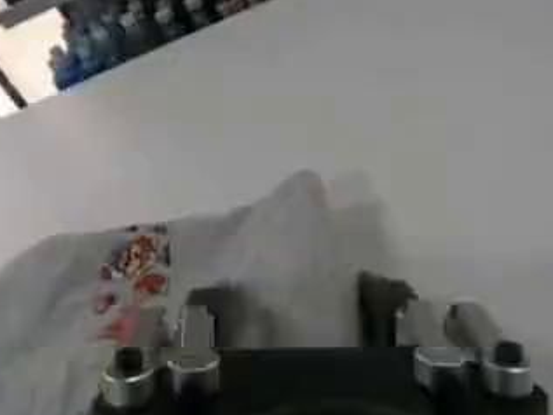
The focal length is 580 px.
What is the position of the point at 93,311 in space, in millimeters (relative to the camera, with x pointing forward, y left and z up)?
(287, 90, -51)

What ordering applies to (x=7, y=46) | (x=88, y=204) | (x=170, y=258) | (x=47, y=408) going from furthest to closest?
(x=7, y=46), (x=88, y=204), (x=170, y=258), (x=47, y=408)

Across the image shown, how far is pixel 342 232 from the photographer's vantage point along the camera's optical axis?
0.266m

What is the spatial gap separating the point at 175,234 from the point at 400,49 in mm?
180

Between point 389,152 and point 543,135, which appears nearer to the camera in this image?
point 543,135

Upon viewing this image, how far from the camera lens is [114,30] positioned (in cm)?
132.8

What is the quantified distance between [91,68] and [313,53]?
1.064m

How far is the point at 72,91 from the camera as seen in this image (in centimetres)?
51.7

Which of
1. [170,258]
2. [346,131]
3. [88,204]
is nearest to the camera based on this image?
[170,258]

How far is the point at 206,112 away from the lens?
1.290 feet

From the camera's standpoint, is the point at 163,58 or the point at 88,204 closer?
the point at 88,204

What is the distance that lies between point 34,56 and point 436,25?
195.2 cm

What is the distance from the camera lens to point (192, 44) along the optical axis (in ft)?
1.564

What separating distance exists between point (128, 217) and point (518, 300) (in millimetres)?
225

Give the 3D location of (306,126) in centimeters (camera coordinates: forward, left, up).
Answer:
(33.7, -1.7, 4.8)

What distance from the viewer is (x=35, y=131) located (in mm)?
496

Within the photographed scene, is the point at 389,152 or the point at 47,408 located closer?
the point at 47,408

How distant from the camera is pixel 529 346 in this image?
19.5 centimetres

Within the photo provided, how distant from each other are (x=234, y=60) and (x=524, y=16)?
20.3 cm

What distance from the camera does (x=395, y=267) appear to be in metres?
0.240

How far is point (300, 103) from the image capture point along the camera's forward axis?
1.163 feet

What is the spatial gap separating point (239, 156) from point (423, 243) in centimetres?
13.7

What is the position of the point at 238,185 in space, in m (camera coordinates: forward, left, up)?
(0.324, 0.021, 0.012)
